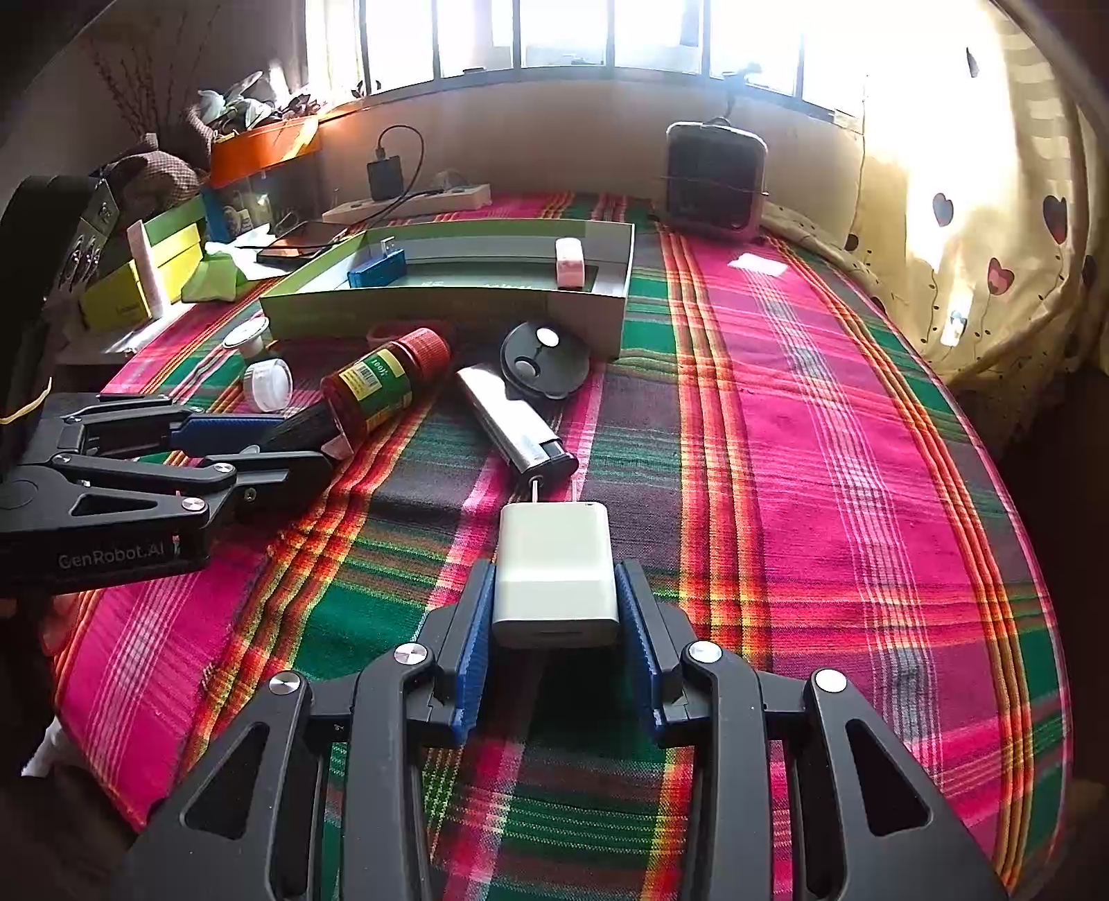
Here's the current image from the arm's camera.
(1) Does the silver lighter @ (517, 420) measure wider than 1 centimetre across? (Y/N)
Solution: Y
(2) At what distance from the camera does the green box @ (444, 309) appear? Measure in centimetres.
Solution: It's 21.3 centimetres away.
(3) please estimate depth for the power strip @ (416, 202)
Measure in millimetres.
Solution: The power strip @ (416, 202) sits about 488 millimetres away.
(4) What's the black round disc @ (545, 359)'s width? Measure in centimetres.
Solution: It measures about 4.0 centimetres.
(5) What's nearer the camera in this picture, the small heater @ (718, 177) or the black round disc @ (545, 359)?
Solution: The closer one is the black round disc.
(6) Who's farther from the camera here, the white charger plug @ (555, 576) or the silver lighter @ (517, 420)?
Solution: I think the silver lighter.
